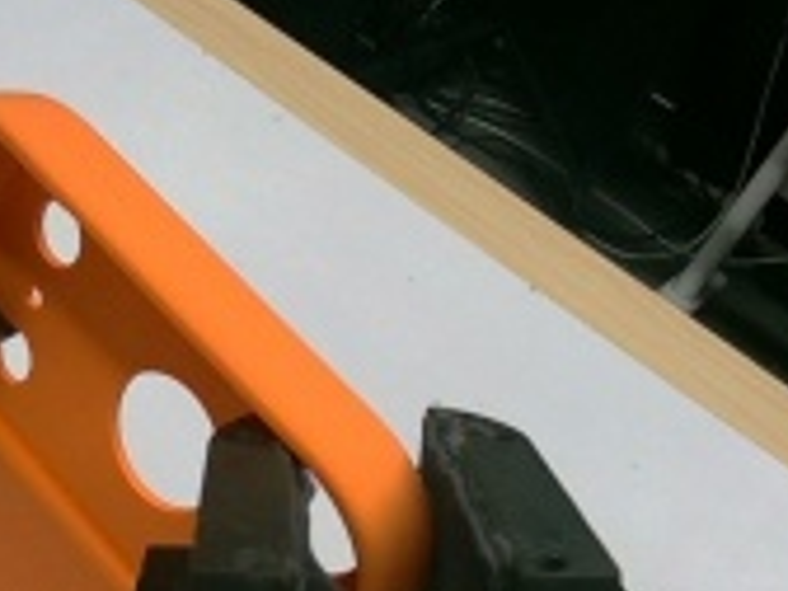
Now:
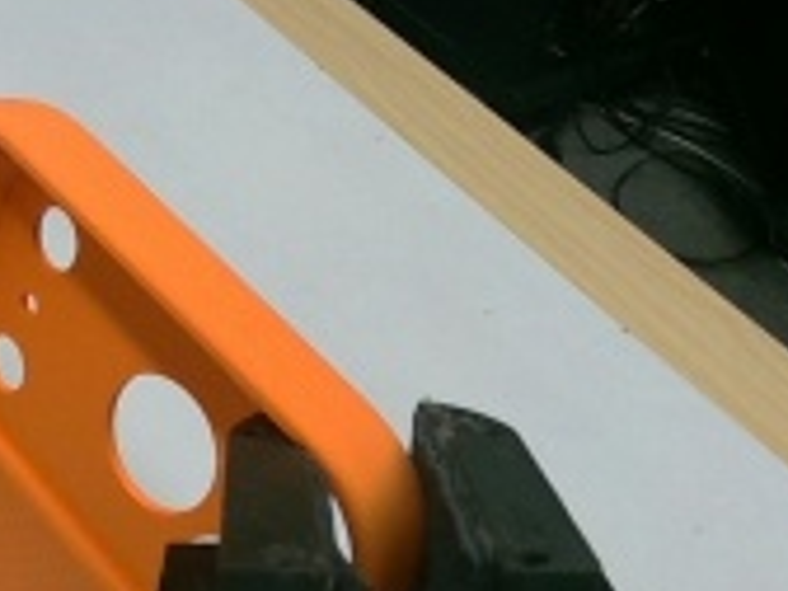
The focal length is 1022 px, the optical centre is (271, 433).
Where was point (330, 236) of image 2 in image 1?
[252, 213]
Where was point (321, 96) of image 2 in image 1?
[213, 77]
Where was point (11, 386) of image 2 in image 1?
moved
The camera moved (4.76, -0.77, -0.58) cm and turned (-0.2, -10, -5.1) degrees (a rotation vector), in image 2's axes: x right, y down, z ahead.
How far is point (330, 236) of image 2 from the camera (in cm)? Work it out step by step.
Same point in image 1: (252, 213)
Lens distortion: small
Corrected for the turn = (252, 213) rotated by (0.2, 10, 5.1) degrees = (452, 213)
Shift in x = 452 - 330 = 122 px
Pixels from centre = 452 - 271 = 181 px
Depth = (focal length · move right - pixels from centre · move ahead) / shift = (1022 · 4.76 - 181 · (-0.58)) / 122 = (4864.72 - (-104.98)) / 122 = 4969.7 / 122 = 40.7 cm
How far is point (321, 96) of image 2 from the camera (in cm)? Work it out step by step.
Same point in image 1: (213, 77)
Lens distortion: small
Corrected for the turn = (213, 77) rotated by (0.2, 10, 5.1) degrees = (424, 74)
Shift in x = 424 - 321 = 103 px
Pixels from centre = 424 - 271 = 153 px
Depth = (focal length · move right - pixels from centre · move ahead) / shift = (1022 · 4.76 - 153 · (-0.58)) / 103 = (4864.72 - (-88.74)) / 103 = 4953.46 / 103 = 48.1 cm
